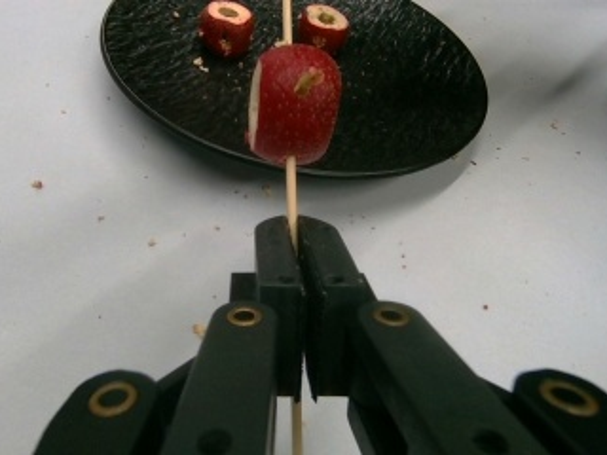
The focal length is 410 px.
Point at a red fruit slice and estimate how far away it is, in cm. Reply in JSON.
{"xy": [294, 97], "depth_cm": 9.5}
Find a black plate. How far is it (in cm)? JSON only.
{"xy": [414, 101], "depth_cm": 22.0}
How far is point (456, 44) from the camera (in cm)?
24.6
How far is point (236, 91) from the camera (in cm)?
20.9
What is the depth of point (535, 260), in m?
0.180
